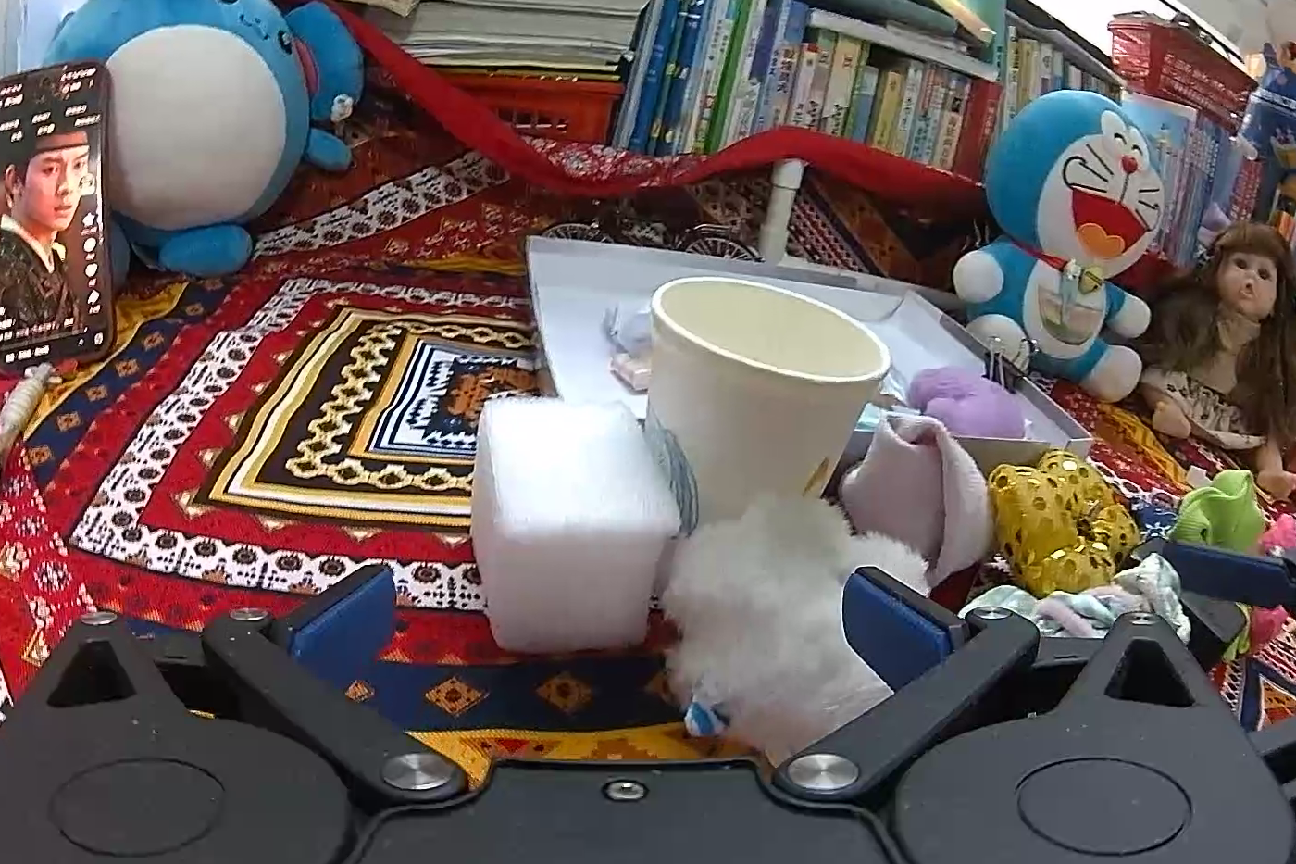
1. Which side of the image centre is crowded by the patterned cloth at (x=167, y=414), right or left?
A: right B: left
B
2. If this photo were printed on thin paper and viewed from the front, which side would the patterned cloth at (x=167, y=414) be on, right or left?
A: left B: right
A
